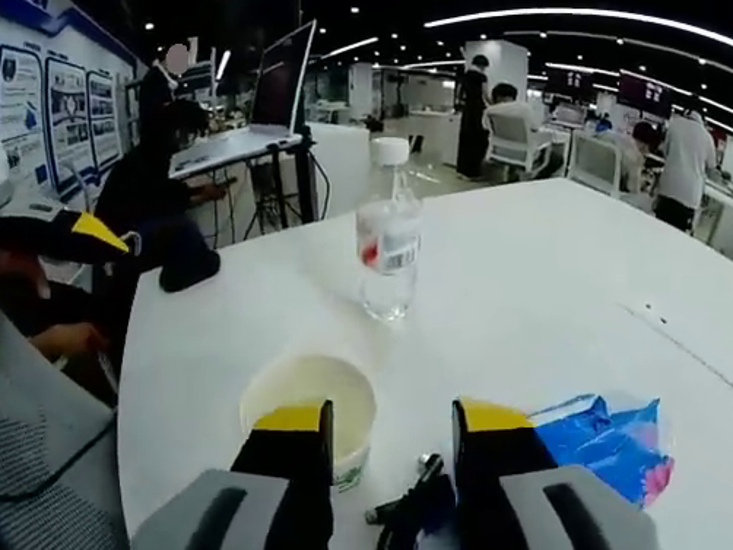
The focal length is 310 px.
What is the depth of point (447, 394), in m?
0.24
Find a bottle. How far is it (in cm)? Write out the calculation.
Position in the image: (390, 213)
Endpoints: (357, 229), (419, 229)
Apparent span = 419 - 357 = 62 px
Actual span: about 5.5 cm
Depth = focal length * actual span / apparent span = 310 * 5.5 / 62 = 27.5 cm
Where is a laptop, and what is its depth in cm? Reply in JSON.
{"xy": [273, 115], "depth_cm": 58.6}
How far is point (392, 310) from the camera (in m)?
0.31
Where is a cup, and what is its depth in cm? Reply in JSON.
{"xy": [316, 377], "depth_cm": 15.7}
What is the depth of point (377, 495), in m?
0.16
